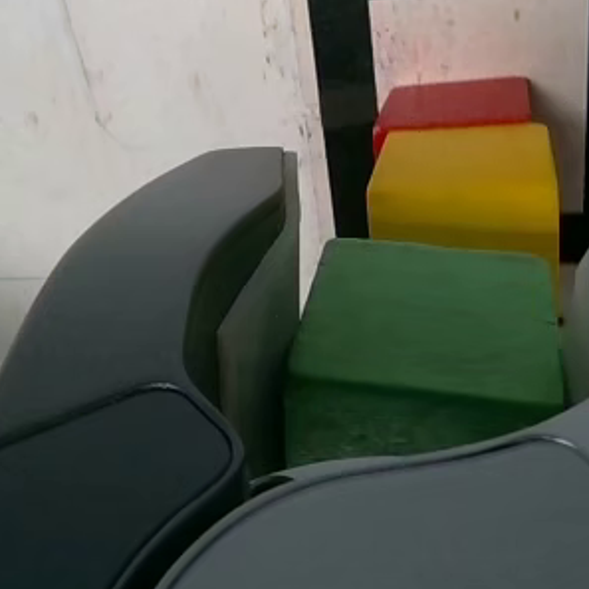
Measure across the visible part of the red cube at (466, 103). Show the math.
Real span ≈ 4.4 cm
Edge pixels: (377, 121), (530, 91)
Span in the image = √((530 − 377)² + (121 − 91)²) = 156 px
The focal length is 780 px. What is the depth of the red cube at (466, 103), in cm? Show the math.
Distance from the camera = focal length × real span ÷ span in the image = 780 × 4.4 ÷ 156 = 22.0 cm
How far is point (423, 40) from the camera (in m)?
0.226
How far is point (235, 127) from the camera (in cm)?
25.3
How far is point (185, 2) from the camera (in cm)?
23.8
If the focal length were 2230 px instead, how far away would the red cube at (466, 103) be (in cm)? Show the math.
Distance from the camera = focal length × real span ÷ span in the image = 2230 × 4.4 ÷ 156 = 62.9 cm
